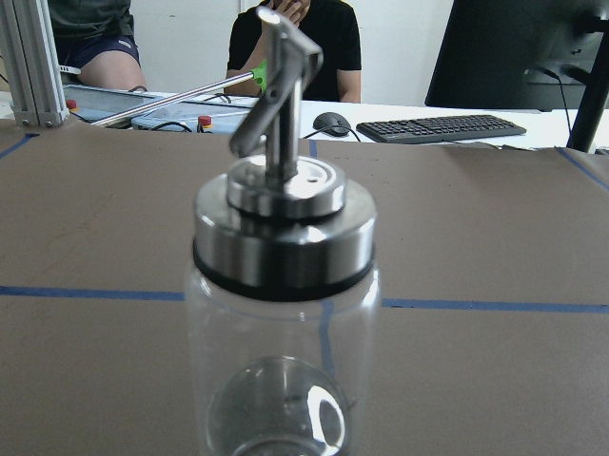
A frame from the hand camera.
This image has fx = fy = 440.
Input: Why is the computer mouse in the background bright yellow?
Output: The mouse isn't yellow; it is a dark, blackish colour.
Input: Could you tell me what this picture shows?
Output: A clear bottle with a metal pouring spout stands on a brown surface marked with blue lines, with two partly visible people and some computer equipment behind it.
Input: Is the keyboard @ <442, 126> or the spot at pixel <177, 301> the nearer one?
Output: The spot at pixel <177, 301>
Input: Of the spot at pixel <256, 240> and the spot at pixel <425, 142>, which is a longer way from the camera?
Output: The spot at pixel <425, 142>
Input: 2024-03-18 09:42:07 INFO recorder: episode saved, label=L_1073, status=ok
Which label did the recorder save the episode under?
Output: The episode was saved under the label L_1073.
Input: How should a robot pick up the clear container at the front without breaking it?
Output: Grip it gently but firmly around its upright body, and avoid pulling on the thin spout.
